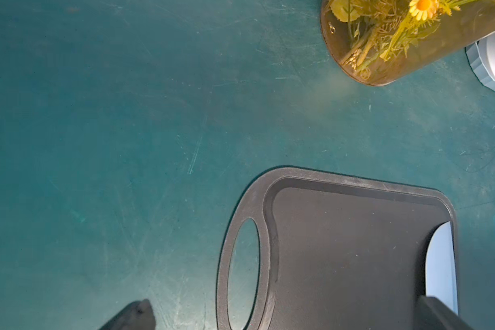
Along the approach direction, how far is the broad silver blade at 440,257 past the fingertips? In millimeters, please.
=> About 190 mm
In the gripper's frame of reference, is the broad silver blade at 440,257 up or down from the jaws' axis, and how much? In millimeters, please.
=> Down by 190 mm
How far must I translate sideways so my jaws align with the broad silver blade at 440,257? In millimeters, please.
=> Right by 199 mm
